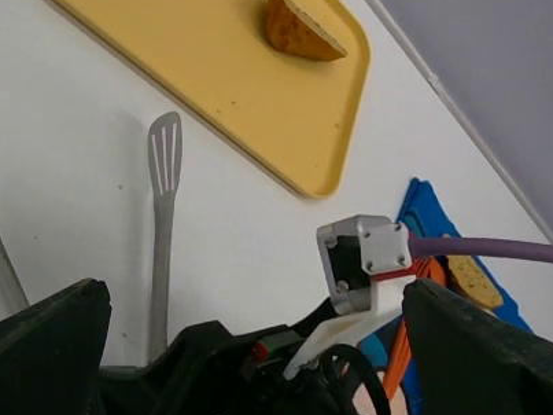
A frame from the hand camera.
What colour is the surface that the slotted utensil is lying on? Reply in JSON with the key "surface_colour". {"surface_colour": "white"}
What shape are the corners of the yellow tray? Rounded
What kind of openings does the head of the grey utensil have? Long, narrow slots
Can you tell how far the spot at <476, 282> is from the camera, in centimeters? 58.1
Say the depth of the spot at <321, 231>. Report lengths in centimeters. 23.2
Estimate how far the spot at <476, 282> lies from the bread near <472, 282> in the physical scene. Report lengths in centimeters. 0.9
